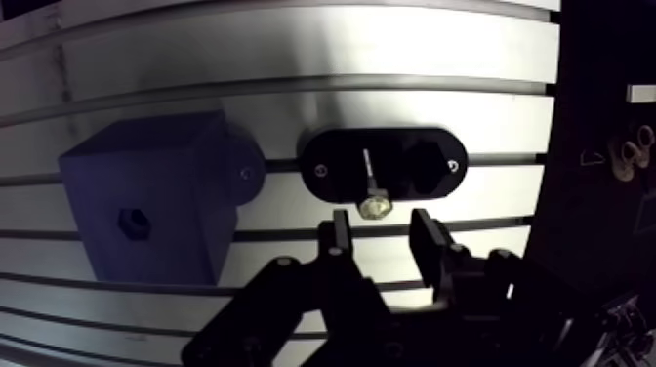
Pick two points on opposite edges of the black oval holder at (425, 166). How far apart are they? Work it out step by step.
Actual size ≈ 10.3 cm
Edge pixels: (300, 167), (468, 162)
Size in the image = √((468 - 300)² + (167 - 162)²) = 168 px
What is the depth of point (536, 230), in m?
1.40
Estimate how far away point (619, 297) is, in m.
1.54
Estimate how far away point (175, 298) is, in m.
0.28
